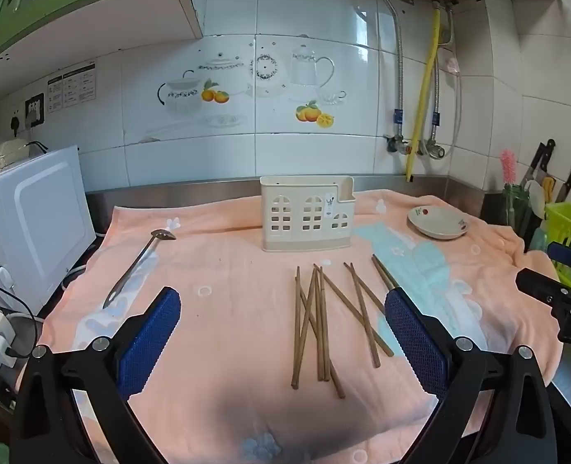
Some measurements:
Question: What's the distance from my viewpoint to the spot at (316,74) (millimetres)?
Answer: 529 mm

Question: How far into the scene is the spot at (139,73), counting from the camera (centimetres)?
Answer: 43.3 cm

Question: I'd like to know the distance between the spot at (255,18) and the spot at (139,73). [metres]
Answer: 0.302 m

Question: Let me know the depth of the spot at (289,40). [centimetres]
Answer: 47.6 cm

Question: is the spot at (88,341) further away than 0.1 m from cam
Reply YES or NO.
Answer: YES

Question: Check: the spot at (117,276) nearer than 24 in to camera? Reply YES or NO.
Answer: YES

